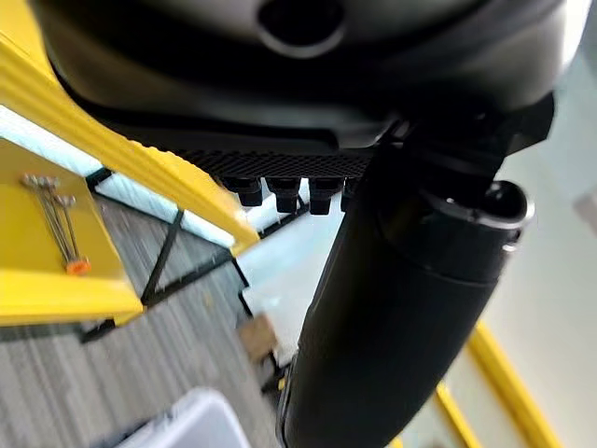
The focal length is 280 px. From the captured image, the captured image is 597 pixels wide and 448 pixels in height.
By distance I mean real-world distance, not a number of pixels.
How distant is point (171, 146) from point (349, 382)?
0.219 feet

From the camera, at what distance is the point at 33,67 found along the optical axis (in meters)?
0.217

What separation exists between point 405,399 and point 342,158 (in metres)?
0.059

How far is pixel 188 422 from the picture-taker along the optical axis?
281mm

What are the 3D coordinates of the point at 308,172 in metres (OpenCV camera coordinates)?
(-0.001, -0.019, 0.086)

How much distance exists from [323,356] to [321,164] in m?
0.049

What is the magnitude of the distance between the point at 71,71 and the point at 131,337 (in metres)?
1.128

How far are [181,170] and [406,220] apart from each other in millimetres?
481

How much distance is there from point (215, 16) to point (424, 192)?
4.2 centimetres

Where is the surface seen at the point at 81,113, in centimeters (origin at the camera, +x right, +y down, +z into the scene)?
(-22.4, -12.0, 27.6)

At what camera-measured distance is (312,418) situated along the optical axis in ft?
0.235

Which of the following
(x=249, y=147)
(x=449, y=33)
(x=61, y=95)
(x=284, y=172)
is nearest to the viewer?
(x=449, y=33)

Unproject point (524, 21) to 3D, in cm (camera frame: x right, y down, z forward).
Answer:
(3.0, -3.0, 3.8)

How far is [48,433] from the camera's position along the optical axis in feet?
2.035

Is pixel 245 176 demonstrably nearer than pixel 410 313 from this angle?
No

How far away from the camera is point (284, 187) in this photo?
0.133 m

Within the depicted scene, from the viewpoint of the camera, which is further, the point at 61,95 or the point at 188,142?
the point at 61,95

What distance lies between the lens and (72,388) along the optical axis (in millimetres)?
722

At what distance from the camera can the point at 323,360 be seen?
0.064 metres

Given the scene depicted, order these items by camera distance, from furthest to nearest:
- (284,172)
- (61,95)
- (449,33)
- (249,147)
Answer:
1. (61,95)
2. (284,172)
3. (249,147)
4. (449,33)

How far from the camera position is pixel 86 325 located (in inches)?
32.96

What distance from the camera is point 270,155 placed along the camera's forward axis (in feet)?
0.231
